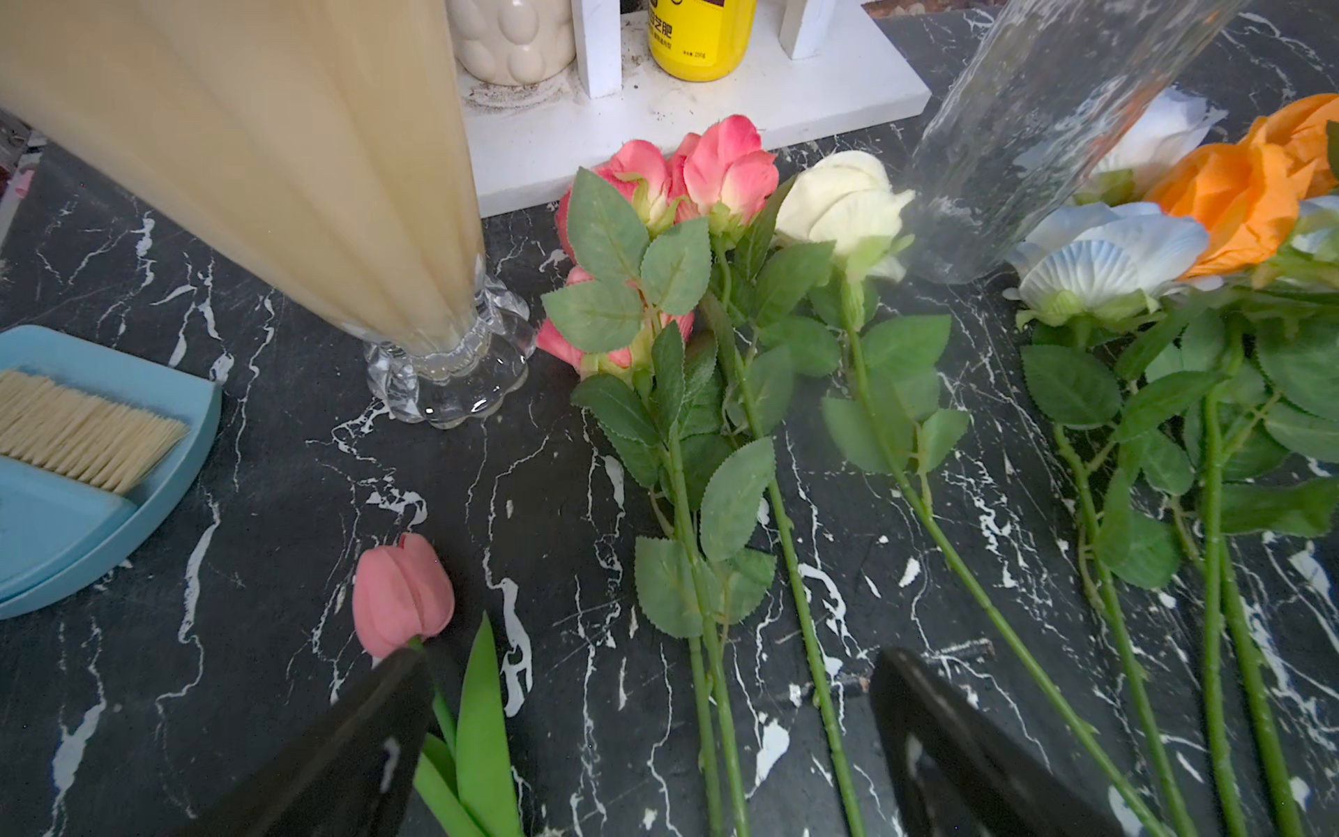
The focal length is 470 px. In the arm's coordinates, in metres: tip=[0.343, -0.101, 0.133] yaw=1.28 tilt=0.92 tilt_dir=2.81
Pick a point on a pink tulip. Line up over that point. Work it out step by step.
Pink tulip: at (402, 594)
Going straight down, the gripper lands at: (642, 661)
Offset right in the image ≈ -0.096 m
Offset up in the image ≈ 0.024 m
Image right, in the arm's axes = (cos(yaw), sin(yaw)) = (cos(1.28), sin(1.28)) = (0.287, 0.958)
Image up, in the arm's axes = (-sin(yaw), cos(yaw)) = (-0.958, 0.287)
Move = offset right · image right + offset up · image up = -0.096 · (0.287, 0.958) + 0.024 · (-0.958, 0.287) = (-0.051, -0.085) m
Goal = tip + move = (0.343, -0.101) + (-0.051, -0.085) = (0.292, -0.186) m
Distance to move = √((-0.051)² + (-0.085)²) = 0.099 m
Already lined up (within 0.02 m)? 0.099 ≥ 0.02, so no
